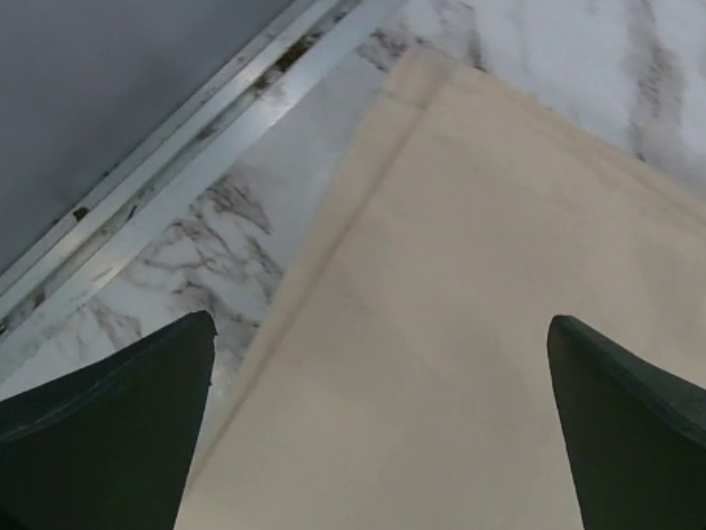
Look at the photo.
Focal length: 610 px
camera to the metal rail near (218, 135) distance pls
Maybe 33.7 centimeters.
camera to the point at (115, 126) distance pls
Maybe 32.0 centimeters.
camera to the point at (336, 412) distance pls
Maybe 25.4 centimeters.
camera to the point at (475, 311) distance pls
Maybe 25.0 centimeters.
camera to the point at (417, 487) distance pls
Maybe 25.8 centimeters.
